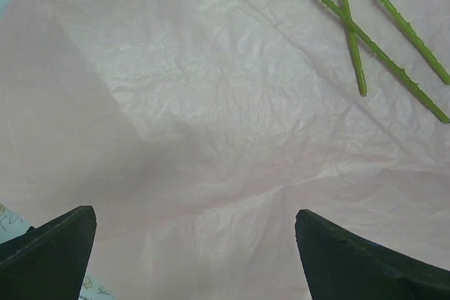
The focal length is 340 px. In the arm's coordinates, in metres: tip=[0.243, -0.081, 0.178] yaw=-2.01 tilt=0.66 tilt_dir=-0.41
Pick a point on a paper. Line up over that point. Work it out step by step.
Paper: pixel (178, 96)
Where the gripper would land: (200, 156)
Gap right in the image ≈ -0.020 m
Gap up in the image ≈ 0.051 m
Image right, in the arm's axes = (cos(yaw), sin(yaw)) = (cos(-2.01), sin(-2.01)) = (-0.425, -0.905)
Image up, in the arm's axes = (-sin(yaw), cos(yaw)) = (0.905, -0.425)
Move = gap right × image right + gap up × image up = -0.020 × (-0.425, -0.905) + 0.051 × (0.905, -0.425) = (0.055, -0.004) m
New position = tip + move = (0.243, -0.081) + (0.055, -0.004) = (0.298, -0.085) m
Length of the move = √(0.055² + (-0.004)²) = 0.055 m
Lined up already (within 0.02 m)? 0.055 ≥ 0.02, so no
